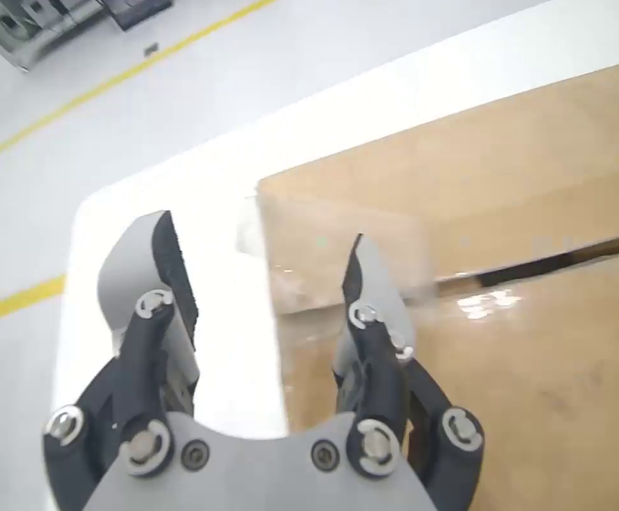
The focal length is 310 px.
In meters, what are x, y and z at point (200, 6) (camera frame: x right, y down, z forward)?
(-0.750, -1.748, 1.920)

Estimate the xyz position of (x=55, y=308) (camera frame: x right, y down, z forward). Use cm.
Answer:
(-113.1, 24.3, 121.1)

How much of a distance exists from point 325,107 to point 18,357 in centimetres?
161.7

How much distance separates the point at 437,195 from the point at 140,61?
2.414 m

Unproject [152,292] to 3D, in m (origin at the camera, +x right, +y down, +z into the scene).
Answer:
(-0.050, 0.012, 0.092)

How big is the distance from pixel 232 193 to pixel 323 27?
1542mm

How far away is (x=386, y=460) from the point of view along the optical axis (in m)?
0.061

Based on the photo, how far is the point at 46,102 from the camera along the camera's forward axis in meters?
1.971

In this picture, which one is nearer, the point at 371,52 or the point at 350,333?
the point at 350,333

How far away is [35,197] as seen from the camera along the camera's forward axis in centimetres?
155.3

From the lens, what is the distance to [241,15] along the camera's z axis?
1.755 meters

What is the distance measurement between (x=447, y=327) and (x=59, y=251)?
1757 millimetres

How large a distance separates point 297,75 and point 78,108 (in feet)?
5.175

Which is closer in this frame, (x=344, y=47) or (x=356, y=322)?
(x=356, y=322)

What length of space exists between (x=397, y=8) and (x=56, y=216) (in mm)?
2059

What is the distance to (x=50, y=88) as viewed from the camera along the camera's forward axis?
2.047 m

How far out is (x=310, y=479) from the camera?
2.27 inches

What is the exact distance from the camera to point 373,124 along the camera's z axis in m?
0.440

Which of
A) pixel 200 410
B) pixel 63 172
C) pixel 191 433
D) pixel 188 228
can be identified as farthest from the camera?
pixel 63 172

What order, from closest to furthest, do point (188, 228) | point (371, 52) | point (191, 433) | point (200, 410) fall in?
1. point (191, 433)
2. point (200, 410)
3. point (188, 228)
4. point (371, 52)

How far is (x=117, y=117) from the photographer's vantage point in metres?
1.661

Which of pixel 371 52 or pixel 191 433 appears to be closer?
pixel 191 433

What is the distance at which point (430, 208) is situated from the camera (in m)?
0.204
